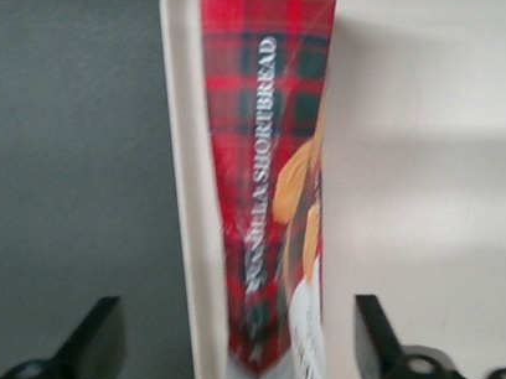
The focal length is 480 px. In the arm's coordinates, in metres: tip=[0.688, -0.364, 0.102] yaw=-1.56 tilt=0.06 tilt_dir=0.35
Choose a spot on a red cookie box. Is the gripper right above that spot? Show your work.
Red cookie box: pixel (273, 211)
Where the gripper would land: (234, 307)
Offset right in the picture ≈ 0.013 m
Offset up in the picture ≈ 0.037 m
Picture right, in the arm's axes = (cos(yaw), sin(yaw)) = (cos(-1.56), sin(-1.56)) = (0.011, -1.000)
Picture up, in the arm's axes = (-sin(yaw), cos(yaw)) = (1.000, 0.011)
Move = offset right × picture right + offset up × picture up = 0.013 × (0.011, -1.000) + 0.037 × (1.000, 0.011) = (0.037, -0.013) m
New position = tip + move = (0.688, -0.364) + (0.037, -0.013) = (0.725, -0.377) m
Distance to move = √(0.037² + (-0.013)²) = 0.039 m
Lined up (within 0.02 m)? 0.039 ≥ 0.02, so no
